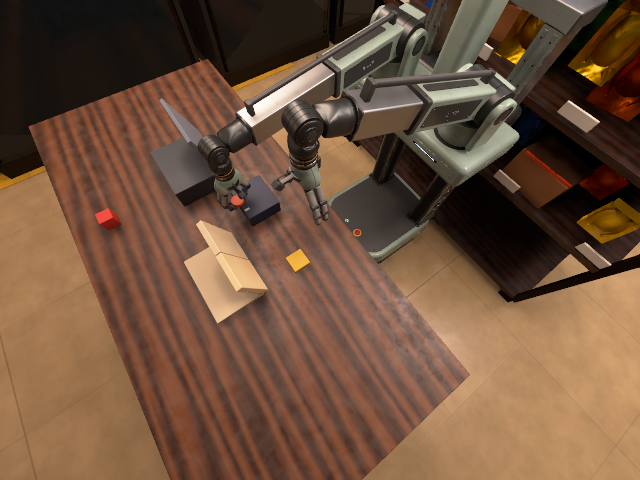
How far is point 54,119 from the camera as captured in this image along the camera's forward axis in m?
1.141

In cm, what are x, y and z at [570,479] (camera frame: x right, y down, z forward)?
(124.3, 118.8, 135.6)

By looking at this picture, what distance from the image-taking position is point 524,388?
4.965 ft

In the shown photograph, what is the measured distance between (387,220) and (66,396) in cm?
196.6

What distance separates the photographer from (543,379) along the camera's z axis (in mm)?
1535

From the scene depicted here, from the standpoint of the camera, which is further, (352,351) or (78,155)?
(78,155)

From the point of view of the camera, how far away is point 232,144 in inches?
27.14

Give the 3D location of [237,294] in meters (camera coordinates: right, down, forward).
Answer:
(-0.259, 0.171, 0.858)

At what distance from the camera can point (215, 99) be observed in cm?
122.0

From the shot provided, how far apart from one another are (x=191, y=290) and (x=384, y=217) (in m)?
1.132

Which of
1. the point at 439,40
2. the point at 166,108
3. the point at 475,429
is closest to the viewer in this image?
the point at 166,108

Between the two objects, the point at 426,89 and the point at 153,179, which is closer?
the point at 426,89

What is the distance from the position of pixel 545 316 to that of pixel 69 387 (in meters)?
2.734

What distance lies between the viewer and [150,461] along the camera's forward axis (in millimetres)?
1328

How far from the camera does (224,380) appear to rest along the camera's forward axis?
2.538 ft

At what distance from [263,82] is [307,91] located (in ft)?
6.694

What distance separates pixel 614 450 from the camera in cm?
141.1

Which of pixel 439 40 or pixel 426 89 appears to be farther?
pixel 439 40

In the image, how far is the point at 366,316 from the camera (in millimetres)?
859

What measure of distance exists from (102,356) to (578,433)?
2.585 m

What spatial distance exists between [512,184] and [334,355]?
3.681 ft

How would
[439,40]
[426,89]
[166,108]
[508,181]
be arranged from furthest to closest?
[508,181] → [439,40] → [166,108] → [426,89]

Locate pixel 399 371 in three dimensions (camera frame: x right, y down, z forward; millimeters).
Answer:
(232, 384, 798)
